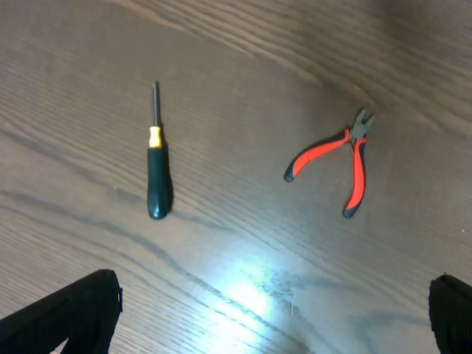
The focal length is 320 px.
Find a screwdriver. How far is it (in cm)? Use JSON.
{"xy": [158, 200], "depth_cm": 33.4}
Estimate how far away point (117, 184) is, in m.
0.358
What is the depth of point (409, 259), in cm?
32.5
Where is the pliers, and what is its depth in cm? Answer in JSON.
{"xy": [353, 136], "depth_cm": 32.9}
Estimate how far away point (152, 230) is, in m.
0.352
